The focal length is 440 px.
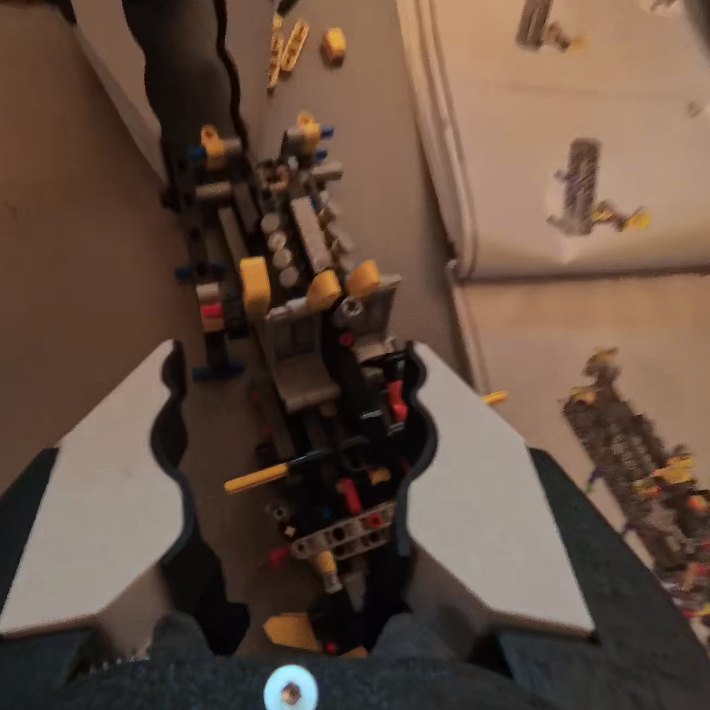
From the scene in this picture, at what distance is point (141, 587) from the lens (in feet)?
0.193

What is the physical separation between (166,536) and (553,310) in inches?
9.47

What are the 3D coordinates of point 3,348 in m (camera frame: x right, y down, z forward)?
(-0.152, -0.002, 0.173)

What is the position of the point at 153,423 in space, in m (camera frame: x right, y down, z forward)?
(-0.044, 0.015, 0.090)

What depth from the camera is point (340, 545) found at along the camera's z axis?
0.177m

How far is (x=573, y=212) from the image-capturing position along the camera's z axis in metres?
0.262

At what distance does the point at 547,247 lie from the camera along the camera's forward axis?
0.821 feet

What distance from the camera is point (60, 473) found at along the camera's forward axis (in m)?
0.076

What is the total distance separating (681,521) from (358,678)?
0.883 feet

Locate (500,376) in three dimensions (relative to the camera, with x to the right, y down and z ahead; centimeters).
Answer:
(7.2, 1.3, 24.0)

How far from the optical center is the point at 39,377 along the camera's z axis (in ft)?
0.575

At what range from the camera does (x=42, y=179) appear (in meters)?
0.196

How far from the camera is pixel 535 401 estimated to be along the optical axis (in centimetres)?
24.2

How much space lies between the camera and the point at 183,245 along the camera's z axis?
0.685ft
